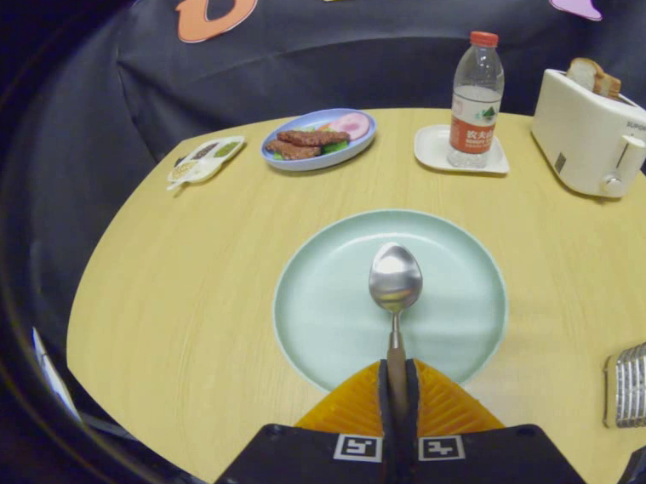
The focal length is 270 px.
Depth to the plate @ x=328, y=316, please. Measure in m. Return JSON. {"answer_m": 0.252}
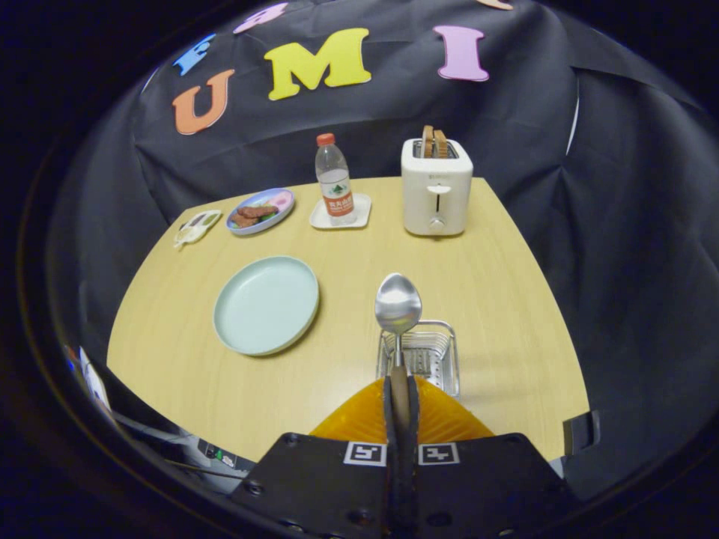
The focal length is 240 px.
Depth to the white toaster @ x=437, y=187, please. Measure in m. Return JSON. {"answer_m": 0.361}
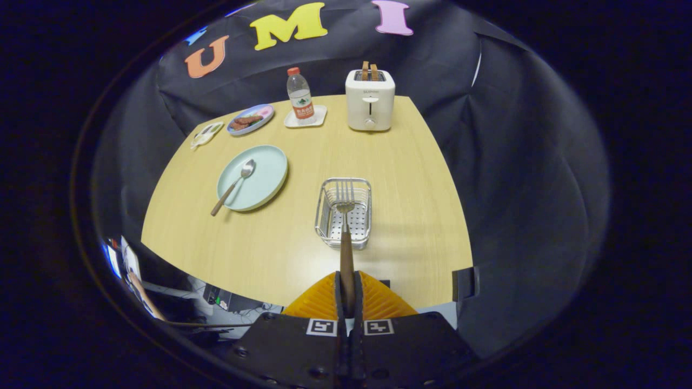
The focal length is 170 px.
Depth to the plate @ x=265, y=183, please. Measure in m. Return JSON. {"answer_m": 0.393}
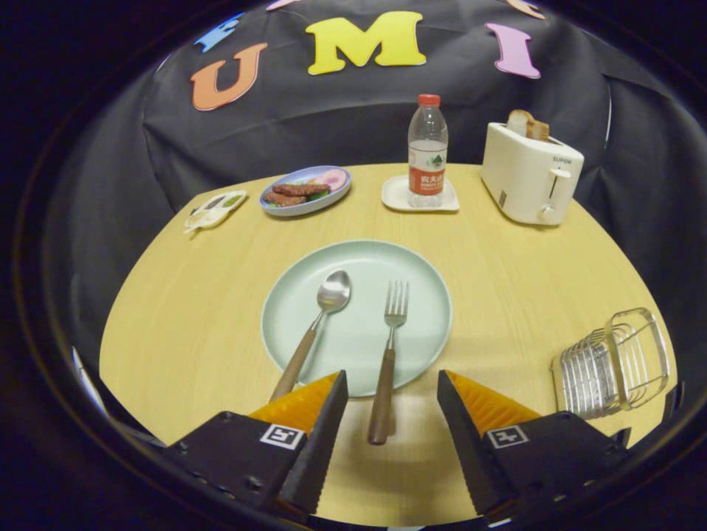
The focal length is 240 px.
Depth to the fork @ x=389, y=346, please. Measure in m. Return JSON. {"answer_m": 0.224}
